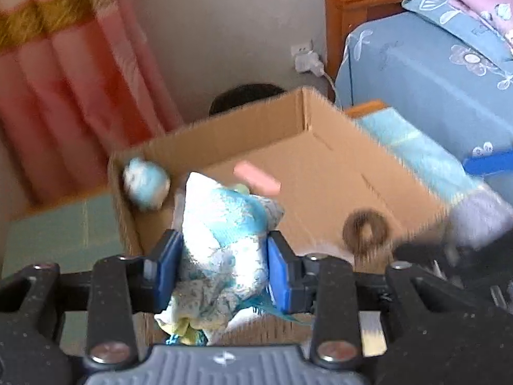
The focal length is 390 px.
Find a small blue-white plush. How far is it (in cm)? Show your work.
Location: (146, 182)
Edges: (123, 178), (168, 193)
Apparent size = sqrt((168 - 123)**2 + (193 - 178)**2) = 47 px
True size ~ 5.1 cm
Distance = focal length * true size / apparent size = 390 * 5.1 / 47 = 42.3 cm
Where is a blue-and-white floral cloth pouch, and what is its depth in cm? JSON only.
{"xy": [223, 268], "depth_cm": 13.1}
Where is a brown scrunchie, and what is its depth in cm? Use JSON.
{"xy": [353, 224], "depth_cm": 34.2}
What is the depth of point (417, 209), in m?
0.314
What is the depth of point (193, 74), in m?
1.194
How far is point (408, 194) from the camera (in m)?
0.324
